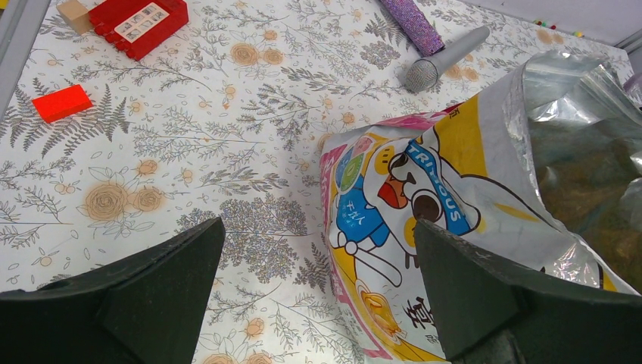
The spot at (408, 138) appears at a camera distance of 230 mm.
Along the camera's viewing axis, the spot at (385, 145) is 246 mm out.
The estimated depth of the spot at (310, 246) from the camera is 403 mm.
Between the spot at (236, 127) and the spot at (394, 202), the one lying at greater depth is the spot at (236, 127).
